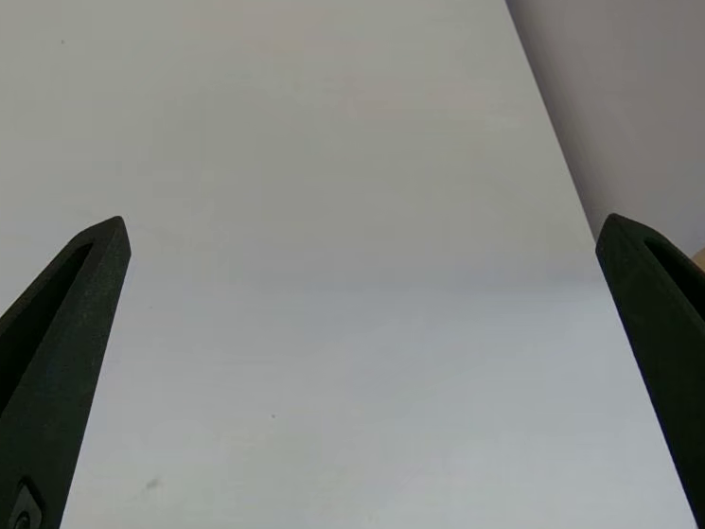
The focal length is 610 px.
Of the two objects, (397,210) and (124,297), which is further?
(397,210)

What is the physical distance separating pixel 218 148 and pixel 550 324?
23.6 cm

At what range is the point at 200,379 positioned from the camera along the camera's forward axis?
0.29 meters

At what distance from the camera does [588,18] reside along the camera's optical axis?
21.07 inches

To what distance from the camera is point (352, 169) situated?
1.361ft

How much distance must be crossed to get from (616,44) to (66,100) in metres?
0.41

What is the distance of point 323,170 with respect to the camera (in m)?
0.41

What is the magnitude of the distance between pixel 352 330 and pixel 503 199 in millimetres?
170

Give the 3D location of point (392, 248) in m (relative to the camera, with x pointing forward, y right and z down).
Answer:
(0.382, 0.024, -0.010)

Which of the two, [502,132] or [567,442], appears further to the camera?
[502,132]

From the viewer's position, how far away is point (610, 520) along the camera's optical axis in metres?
0.31

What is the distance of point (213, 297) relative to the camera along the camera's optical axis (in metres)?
0.33

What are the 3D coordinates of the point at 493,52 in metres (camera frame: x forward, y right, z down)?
(0.562, 0.126, -0.192)

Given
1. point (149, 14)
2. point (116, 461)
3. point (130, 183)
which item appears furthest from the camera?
point (149, 14)

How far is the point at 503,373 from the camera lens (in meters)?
0.35

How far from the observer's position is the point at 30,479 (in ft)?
0.25

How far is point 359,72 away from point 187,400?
306mm

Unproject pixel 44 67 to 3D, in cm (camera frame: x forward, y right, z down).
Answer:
(39.3, -20.6, -13.2)

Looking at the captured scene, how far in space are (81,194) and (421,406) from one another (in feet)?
0.73

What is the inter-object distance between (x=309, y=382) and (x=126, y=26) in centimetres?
30.8

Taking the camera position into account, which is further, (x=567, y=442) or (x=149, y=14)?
(x=149, y=14)

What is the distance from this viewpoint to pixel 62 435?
0.286ft

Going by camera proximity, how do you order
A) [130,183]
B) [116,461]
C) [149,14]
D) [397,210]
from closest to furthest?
1. [116,461]
2. [130,183]
3. [397,210]
4. [149,14]
